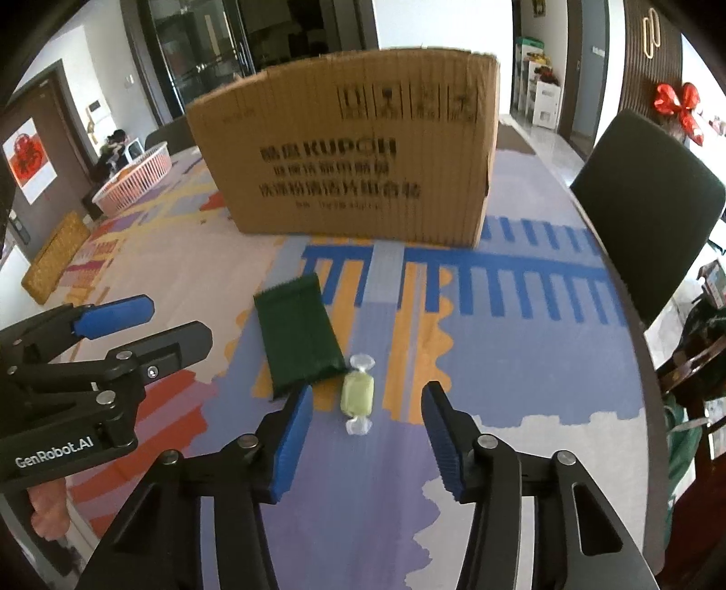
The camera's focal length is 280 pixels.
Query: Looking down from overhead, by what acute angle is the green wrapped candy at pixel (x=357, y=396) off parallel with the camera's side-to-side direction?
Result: 84 deg.
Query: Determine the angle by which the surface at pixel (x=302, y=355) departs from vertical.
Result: 86 deg.
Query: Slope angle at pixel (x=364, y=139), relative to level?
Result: 87 deg.
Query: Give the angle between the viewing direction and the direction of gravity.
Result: 39 deg.
